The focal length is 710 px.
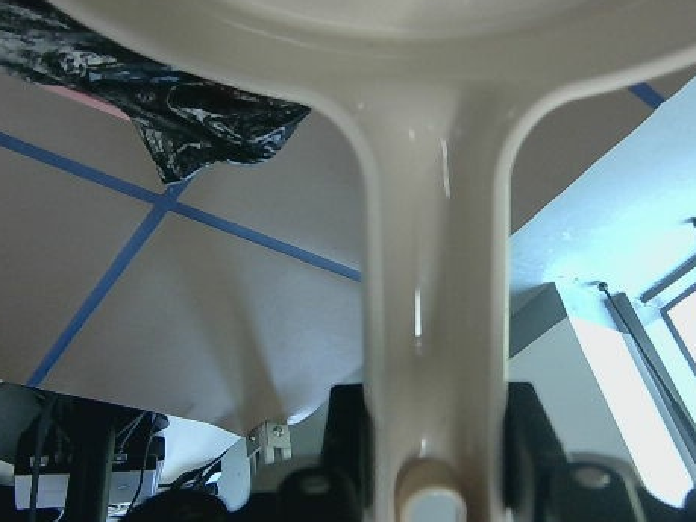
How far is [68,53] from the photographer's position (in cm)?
27.3

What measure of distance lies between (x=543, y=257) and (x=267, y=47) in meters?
1.65

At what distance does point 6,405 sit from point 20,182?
36.1cm

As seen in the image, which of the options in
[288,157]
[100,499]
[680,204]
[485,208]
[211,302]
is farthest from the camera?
[680,204]

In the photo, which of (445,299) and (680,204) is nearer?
(445,299)

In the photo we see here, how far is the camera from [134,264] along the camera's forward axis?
503 mm

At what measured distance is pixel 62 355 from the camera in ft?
1.85

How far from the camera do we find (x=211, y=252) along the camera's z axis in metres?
0.51

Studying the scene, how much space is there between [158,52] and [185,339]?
450 mm

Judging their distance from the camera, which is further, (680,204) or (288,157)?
(680,204)

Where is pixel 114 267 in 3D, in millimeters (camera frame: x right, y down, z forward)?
(-162, 5, 502)

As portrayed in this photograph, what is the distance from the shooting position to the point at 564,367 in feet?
5.79

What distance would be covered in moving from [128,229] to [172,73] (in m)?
0.21

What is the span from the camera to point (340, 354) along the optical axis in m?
0.62

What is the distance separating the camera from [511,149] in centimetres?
14.1

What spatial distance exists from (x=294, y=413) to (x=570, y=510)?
23.49 inches

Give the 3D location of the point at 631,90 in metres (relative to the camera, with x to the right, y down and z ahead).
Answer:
(0.184, -0.111, 0.449)

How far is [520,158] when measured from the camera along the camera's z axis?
0.48 m

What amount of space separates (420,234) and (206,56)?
0.190ft

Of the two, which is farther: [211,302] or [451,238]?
[211,302]

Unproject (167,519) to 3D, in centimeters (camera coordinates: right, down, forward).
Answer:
(-2.5, 3.6, 10.2)

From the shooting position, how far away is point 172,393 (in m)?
0.63

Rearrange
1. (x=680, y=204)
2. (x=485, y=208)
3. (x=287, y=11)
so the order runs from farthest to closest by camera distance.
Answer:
(x=680, y=204) > (x=287, y=11) > (x=485, y=208)
